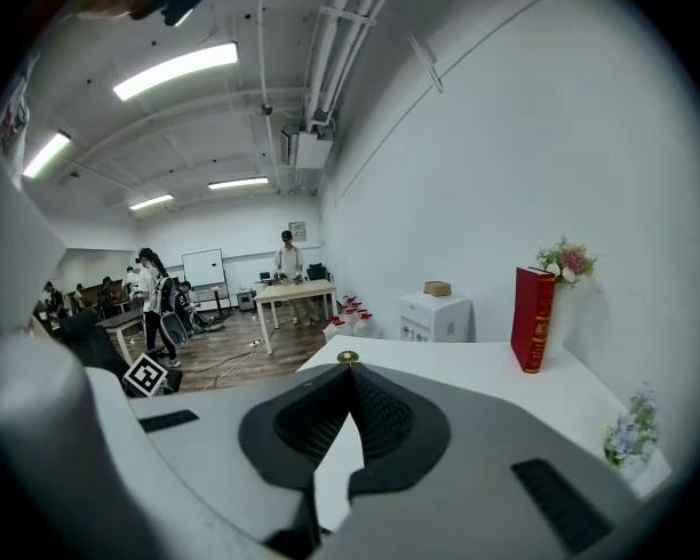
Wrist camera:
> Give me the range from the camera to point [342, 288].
11.0 feet
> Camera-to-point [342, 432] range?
1.0 feet
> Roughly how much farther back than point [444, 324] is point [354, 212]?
5.0 feet
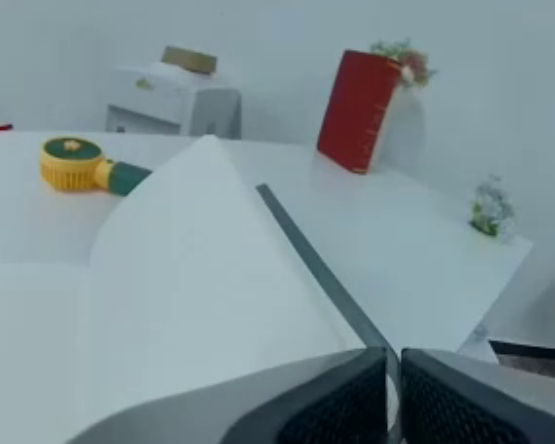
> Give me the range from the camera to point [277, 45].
2.9 feet
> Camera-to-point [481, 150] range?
2.7 feet
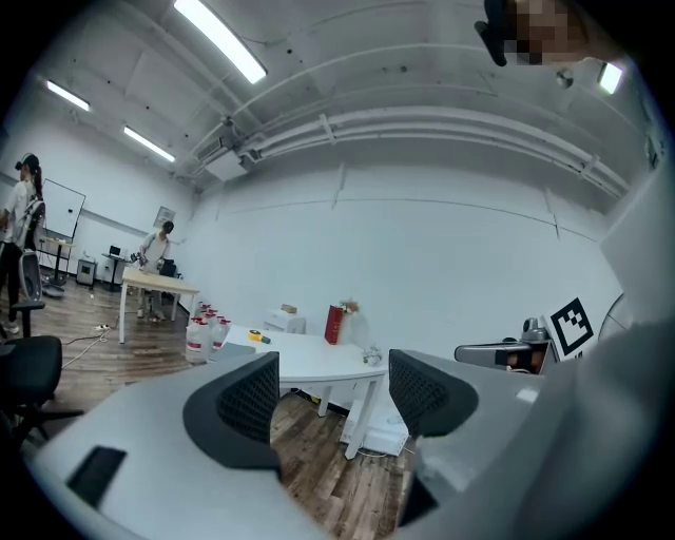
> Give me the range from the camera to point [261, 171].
8.4 feet
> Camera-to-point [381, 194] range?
5.3 feet
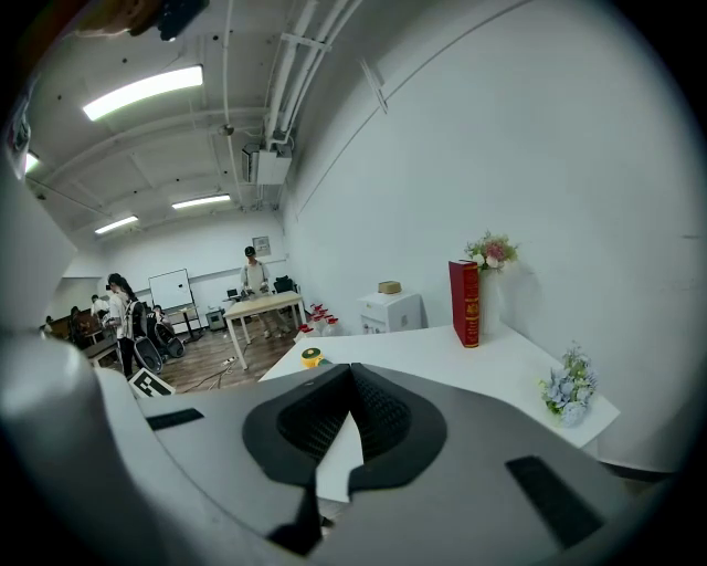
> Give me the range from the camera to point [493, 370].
1.1 feet
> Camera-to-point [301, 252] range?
10.5 feet
